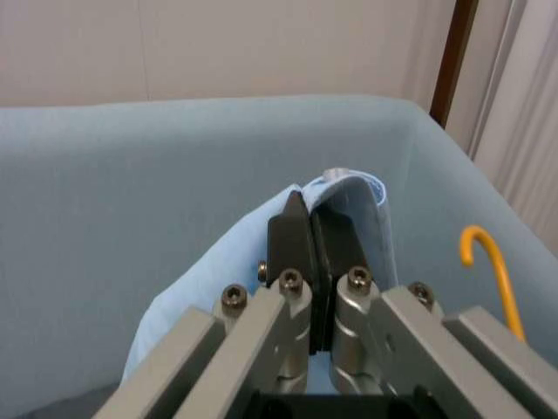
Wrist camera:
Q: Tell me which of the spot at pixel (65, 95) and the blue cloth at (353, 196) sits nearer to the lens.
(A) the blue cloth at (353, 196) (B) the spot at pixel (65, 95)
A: A
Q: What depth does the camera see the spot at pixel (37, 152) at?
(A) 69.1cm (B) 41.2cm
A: B
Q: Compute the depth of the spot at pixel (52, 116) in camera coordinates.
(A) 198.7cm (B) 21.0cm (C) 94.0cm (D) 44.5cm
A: D
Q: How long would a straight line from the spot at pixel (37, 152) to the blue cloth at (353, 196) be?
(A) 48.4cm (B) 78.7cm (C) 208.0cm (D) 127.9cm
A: A
